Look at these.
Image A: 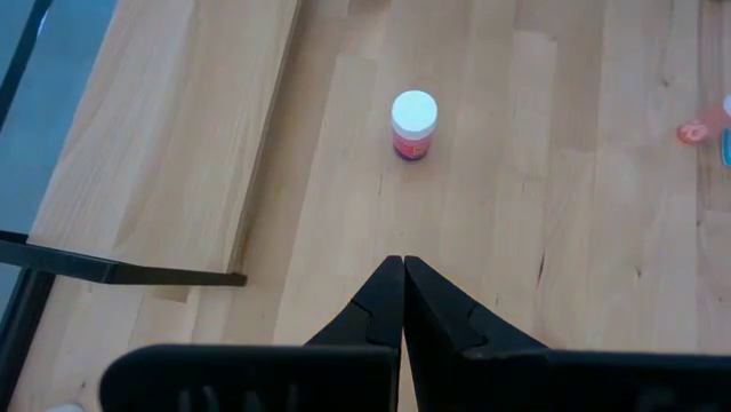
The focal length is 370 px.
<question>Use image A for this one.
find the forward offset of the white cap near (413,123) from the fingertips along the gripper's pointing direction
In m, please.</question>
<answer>0.224 m</answer>
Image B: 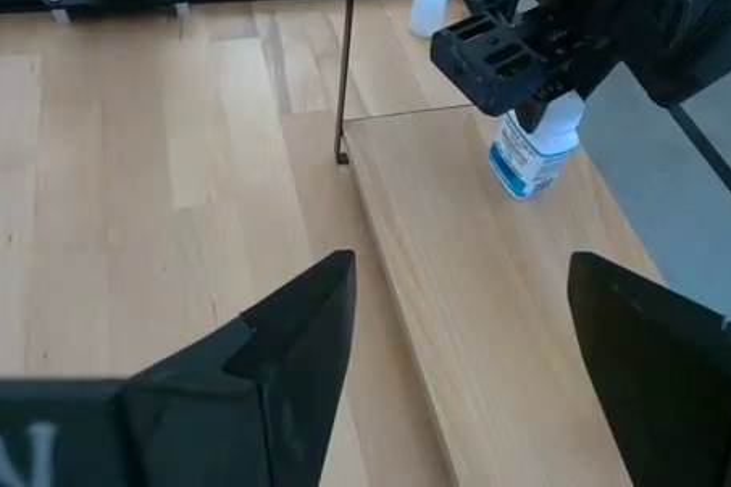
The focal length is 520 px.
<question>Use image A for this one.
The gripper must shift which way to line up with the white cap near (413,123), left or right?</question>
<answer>right</answer>
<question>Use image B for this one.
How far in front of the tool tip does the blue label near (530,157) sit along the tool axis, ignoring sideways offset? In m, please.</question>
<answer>0.261 m</answer>
